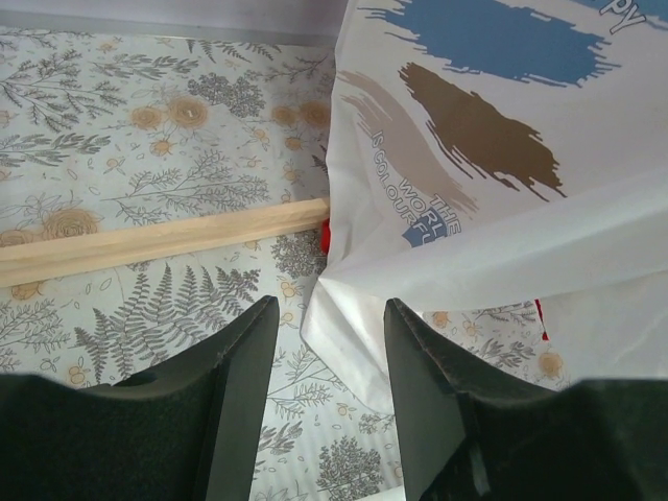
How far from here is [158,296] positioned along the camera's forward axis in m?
0.346

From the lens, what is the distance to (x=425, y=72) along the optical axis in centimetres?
28.0

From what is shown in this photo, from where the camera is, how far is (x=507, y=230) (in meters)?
0.210

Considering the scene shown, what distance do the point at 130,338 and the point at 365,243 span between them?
0.209m

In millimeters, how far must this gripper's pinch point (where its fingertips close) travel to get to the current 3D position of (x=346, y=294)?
217

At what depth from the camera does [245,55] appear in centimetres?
49.0

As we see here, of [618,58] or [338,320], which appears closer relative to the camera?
[618,58]

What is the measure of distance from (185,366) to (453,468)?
2.17 inches

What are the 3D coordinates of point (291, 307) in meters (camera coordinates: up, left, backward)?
(-0.048, 0.042, -0.382)

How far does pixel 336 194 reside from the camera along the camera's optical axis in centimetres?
37.9

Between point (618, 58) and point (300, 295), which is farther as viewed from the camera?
point (300, 295)

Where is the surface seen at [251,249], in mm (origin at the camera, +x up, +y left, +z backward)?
(6, 82, -392)

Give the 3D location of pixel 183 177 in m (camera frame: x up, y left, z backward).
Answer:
(0.077, 0.151, -0.398)

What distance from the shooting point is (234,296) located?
1.207 feet

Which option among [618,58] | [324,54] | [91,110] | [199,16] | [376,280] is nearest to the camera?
[618,58]

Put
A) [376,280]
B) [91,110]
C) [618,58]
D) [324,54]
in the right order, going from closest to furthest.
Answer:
[618,58] < [376,280] < [91,110] < [324,54]

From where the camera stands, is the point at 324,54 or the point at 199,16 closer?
the point at 199,16

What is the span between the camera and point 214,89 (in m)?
0.454

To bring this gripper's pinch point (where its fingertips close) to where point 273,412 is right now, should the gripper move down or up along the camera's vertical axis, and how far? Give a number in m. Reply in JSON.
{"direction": "down", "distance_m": 0.113}

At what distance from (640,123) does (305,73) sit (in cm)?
41.9

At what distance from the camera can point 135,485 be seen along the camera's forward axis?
0.176ft

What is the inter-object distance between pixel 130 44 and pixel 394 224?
362 mm

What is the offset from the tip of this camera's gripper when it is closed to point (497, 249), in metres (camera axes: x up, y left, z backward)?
(0.022, -0.090, -0.067)

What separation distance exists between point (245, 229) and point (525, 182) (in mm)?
235

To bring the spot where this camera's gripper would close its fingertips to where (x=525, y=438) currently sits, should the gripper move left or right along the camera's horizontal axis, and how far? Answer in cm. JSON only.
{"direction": "right", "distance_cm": 2.6}

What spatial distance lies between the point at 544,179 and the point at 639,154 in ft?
0.141

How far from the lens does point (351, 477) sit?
1.115ft
